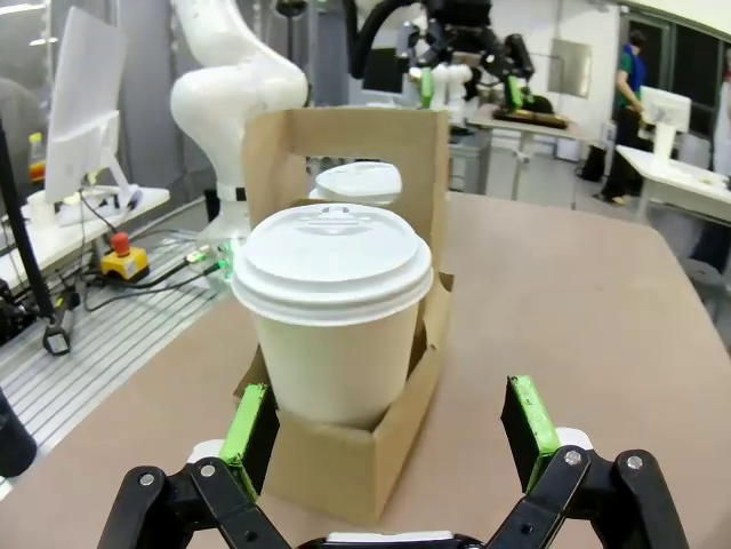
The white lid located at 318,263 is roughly 3.2 in across.
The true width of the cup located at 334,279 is 3.3 in.
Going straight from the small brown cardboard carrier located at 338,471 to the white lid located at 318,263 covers 4.7 in.
